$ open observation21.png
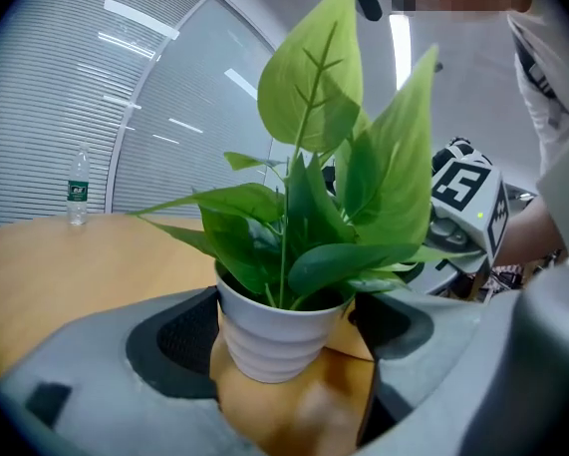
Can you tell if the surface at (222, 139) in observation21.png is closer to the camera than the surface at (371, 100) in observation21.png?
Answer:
Yep
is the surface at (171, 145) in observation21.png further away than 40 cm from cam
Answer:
Yep
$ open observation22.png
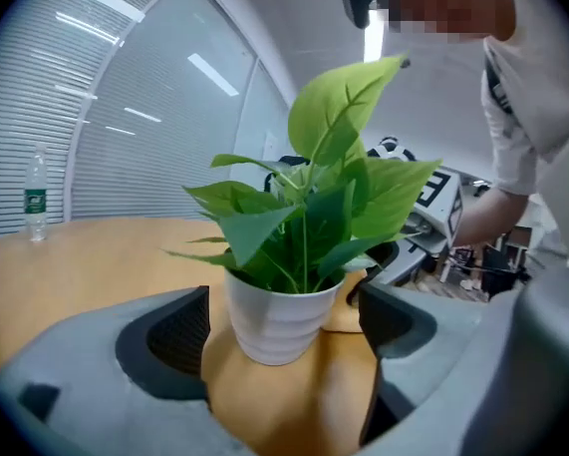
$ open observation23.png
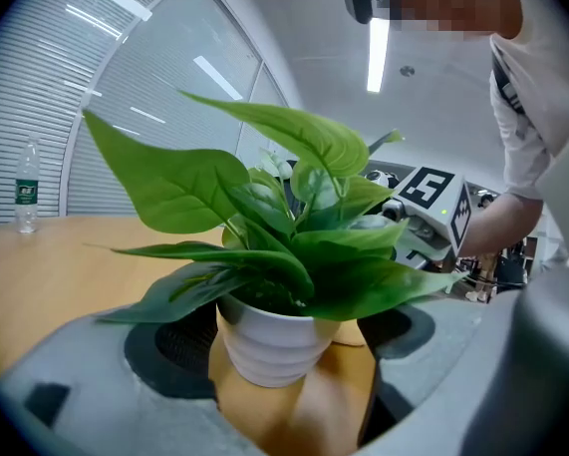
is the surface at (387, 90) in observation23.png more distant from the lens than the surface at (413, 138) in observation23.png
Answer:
Nope
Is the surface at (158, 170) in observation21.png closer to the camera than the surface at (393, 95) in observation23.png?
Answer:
Yep
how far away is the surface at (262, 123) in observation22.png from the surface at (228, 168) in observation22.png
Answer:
78.0 cm
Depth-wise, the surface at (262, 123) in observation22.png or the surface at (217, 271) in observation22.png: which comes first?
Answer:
The surface at (217, 271) in observation22.png
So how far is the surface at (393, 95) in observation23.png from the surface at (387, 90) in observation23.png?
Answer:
14.9 cm
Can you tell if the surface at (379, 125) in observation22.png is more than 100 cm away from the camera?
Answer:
Yep
